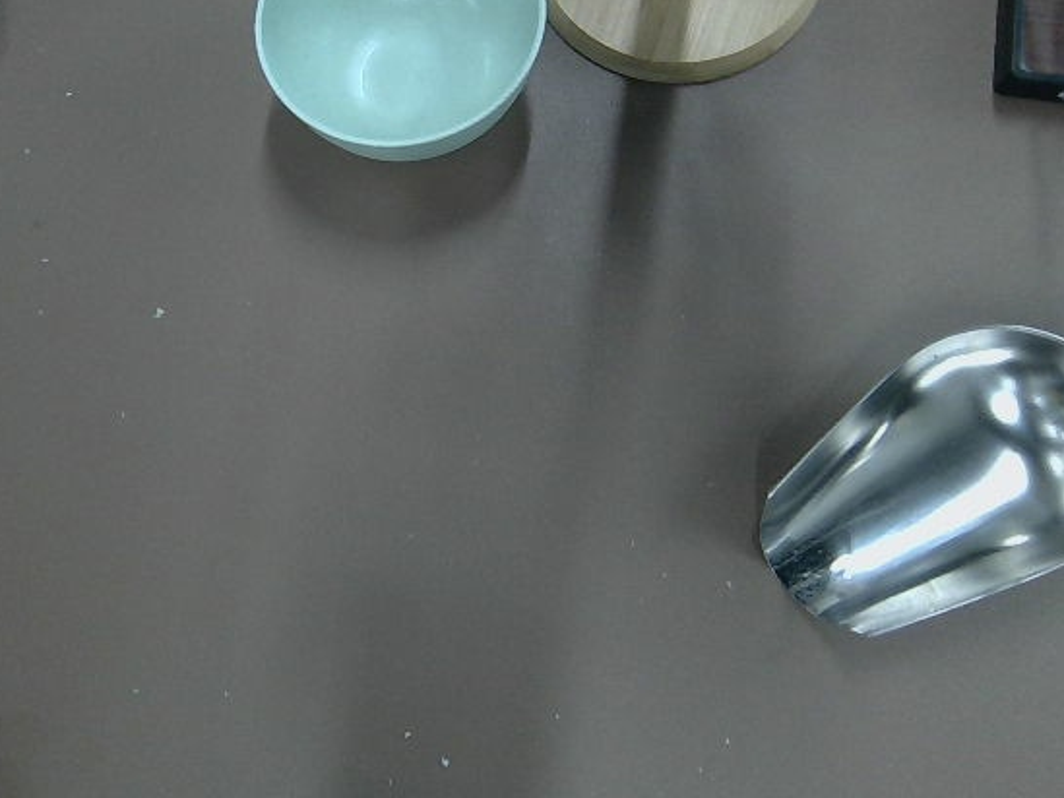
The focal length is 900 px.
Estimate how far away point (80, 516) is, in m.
0.420
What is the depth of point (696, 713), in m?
0.373
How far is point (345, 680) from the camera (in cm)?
39.0
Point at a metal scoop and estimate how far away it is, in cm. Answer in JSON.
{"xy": [931, 502], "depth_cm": 36.2}
